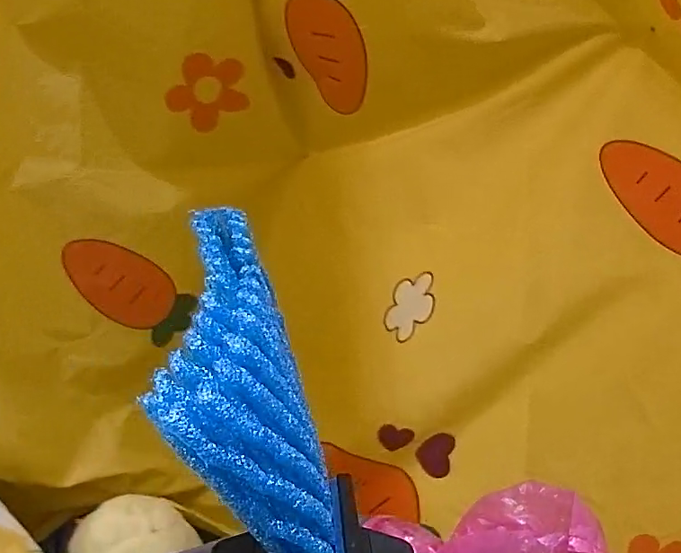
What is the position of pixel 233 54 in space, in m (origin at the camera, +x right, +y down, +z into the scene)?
(-0.100, -0.219, 0.496)

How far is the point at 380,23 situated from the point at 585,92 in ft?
0.637

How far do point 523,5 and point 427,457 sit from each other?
0.447 m

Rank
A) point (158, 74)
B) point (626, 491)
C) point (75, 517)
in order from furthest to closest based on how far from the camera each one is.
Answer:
point (75, 517) > point (158, 74) > point (626, 491)

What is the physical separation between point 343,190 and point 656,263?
330 millimetres

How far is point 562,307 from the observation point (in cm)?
45.8

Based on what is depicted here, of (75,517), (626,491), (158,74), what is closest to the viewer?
(626,491)

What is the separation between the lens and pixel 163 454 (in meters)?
0.594

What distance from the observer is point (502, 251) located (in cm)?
49.1

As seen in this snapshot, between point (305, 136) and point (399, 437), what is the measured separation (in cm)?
33.9

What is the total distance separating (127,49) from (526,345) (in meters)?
0.460

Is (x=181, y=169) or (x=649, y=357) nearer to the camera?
(x=649, y=357)

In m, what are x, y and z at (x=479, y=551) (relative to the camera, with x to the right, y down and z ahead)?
(0.055, 0.103, 0.186)

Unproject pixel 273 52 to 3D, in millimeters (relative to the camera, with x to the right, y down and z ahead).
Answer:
(-65, -232, 527)

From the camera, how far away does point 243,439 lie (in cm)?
8.3

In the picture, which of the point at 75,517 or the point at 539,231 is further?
the point at 75,517

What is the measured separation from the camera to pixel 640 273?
423 mm

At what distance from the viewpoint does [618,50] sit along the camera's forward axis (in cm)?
43.1

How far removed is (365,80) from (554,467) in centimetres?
40.6

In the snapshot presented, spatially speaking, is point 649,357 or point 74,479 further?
point 74,479

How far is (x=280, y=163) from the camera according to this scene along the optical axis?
60.8cm

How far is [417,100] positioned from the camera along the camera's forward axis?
51.7 cm

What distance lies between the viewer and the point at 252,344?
93mm
